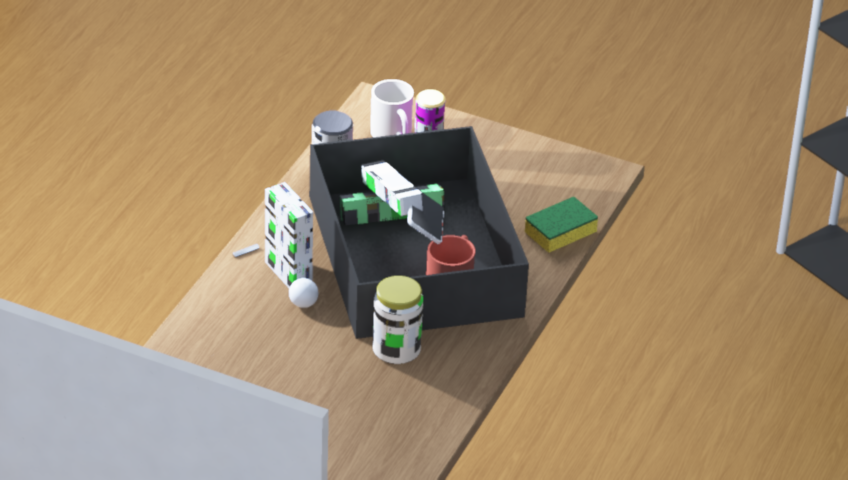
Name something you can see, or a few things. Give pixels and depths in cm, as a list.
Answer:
- sponge (561, 224): 500.6 cm
- jar (397, 320): 468.3 cm

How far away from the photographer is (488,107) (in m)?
6.88

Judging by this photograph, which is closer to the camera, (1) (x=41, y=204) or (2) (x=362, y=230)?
(2) (x=362, y=230)

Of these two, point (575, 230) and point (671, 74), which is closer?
point (575, 230)

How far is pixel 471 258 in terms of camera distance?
482.7 cm

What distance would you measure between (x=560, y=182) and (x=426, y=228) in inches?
16.26

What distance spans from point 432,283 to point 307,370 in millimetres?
258

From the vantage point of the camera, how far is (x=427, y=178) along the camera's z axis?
513.0 cm

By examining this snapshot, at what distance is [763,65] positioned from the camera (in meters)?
7.06

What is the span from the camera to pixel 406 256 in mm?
4971

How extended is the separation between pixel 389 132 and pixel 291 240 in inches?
18.61

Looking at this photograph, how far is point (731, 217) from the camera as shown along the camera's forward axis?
6.58 meters

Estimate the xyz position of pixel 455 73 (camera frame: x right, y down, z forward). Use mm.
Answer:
(78, -415, 6987)

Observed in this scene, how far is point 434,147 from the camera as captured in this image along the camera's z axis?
508.8cm

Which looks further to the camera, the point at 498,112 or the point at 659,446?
the point at 498,112

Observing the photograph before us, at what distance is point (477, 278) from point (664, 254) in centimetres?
174.9

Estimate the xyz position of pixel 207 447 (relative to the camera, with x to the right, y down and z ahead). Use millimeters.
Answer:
(-310, 297, 4014)

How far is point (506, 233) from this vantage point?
4.90m
